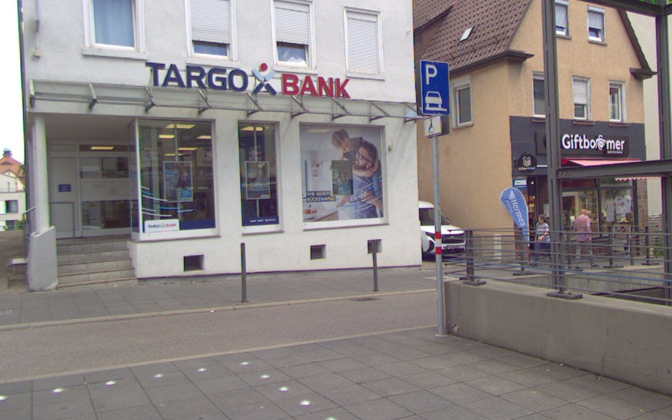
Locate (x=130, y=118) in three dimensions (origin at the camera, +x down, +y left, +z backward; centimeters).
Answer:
(-189, 443, -1149)

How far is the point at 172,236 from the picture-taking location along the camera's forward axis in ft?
37.9

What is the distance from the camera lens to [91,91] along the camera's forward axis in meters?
10.5

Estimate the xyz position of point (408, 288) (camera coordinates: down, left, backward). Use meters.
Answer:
(1.53, -1.48, -10.88)

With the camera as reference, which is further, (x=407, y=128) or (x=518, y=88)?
(x=518, y=88)

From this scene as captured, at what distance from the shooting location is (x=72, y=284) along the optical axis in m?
10.4

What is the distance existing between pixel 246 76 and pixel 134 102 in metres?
2.60

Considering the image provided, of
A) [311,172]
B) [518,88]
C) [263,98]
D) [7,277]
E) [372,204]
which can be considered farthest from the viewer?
[518,88]

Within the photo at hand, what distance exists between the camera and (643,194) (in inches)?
977

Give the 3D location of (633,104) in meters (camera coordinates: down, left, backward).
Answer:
(-3.86, -11.32, -20.15)

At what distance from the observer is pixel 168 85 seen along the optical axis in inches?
453

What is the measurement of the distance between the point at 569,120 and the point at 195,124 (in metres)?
12.5

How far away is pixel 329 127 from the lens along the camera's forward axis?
1368cm

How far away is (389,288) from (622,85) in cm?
1447

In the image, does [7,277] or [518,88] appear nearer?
[7,277]

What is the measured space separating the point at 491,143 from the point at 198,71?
1008 cm

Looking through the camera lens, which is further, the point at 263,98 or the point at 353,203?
the point at 353,203

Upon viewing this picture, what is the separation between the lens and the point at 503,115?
660 inches

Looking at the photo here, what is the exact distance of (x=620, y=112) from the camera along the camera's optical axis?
19.8 metres

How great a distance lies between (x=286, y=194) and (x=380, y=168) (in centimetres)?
293

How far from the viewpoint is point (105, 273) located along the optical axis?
11196 mm

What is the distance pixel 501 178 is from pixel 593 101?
16.9 feet

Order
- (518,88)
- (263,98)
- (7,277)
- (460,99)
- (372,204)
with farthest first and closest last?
(460,99), (518,88), (372,204), (263,98), (7,277)
